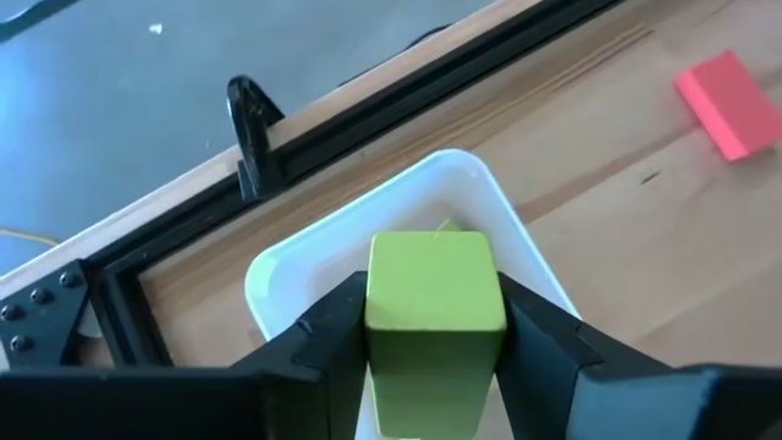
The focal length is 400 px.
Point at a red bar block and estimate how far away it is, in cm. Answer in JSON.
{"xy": [739, 116], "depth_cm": 22.9}
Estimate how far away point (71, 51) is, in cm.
132.3
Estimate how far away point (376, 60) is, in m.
1.222
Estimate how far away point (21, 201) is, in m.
1.248
